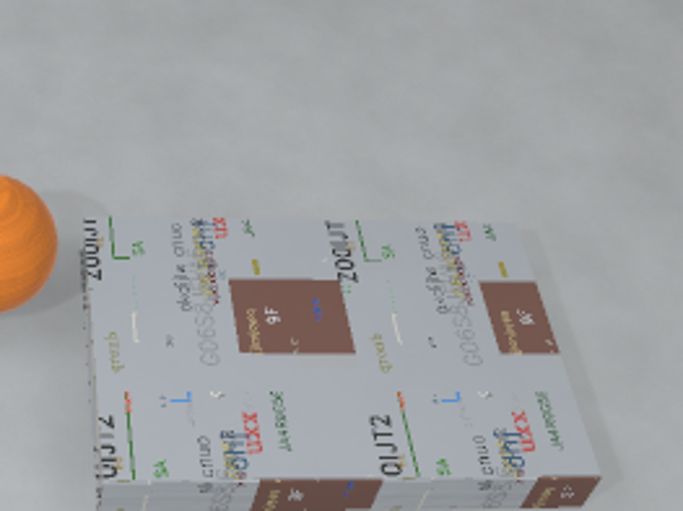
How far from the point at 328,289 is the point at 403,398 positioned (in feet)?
0.245

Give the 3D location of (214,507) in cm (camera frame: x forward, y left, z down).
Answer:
(65.8, 6.0, 12.1)

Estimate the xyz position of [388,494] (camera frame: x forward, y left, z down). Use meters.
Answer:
(0.674, -0.022, 0.115)

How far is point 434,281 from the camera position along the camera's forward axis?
29.73 inches

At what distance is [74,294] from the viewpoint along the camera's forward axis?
72.9cm

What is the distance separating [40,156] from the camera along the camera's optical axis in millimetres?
790

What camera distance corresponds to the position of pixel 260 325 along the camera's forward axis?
708mm

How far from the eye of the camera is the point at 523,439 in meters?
0.698

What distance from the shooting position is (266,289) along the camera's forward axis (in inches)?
28.54

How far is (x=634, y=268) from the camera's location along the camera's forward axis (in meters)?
0.835

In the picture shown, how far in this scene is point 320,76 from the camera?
0.890 meters

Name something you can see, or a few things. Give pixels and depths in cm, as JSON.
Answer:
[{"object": "book", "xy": [323, 369], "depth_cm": 69.8}]
